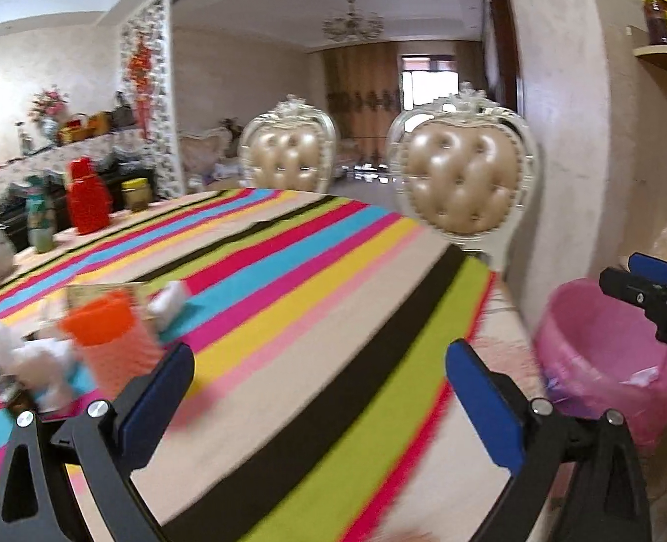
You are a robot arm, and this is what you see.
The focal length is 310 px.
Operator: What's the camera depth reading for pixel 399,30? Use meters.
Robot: 3.44
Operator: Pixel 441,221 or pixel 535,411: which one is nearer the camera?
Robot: pixel 535,411
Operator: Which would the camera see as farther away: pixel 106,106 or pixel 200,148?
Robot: pixel 200,148
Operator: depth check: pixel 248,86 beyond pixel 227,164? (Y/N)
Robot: Y
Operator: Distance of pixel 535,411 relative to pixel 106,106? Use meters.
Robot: 3.36
